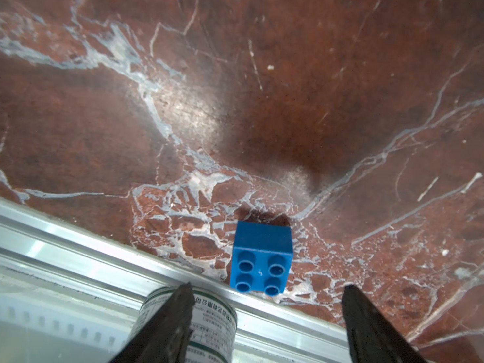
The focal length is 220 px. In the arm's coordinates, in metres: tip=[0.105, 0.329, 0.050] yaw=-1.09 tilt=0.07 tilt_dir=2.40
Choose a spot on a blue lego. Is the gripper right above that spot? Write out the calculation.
Blue lego: pixel (263, 243)
Where the gripper would land: (265, 247)
Offset right in the image ≈ -0.001 m
Offset up in the image ≈ 0.000 m
Image right, in the arm's axes = (cos(yaw), sin(yaw)) = (cos(-1.09), sin(-1.09)) = (0.462, -0.887)
Image up, in the arm's axes = (-sin(yaw), cos(yaw)) = (0.887, 0.462)
Move = offset right · image right + offset up · image up = -0.001 · (0.462, -0.887) + 0.000 · (0.887, 0.462) = (0.000, 0.001) m
Goal = tip + move = (0.105, 0.329) + (0.000, 0.001) = (0.105, 0.330) m
Length of the move = √(0.000² + 0.001²) = 0.001 m
Lined up (within 0.02 m)? 0.001 < 0.02, so yes
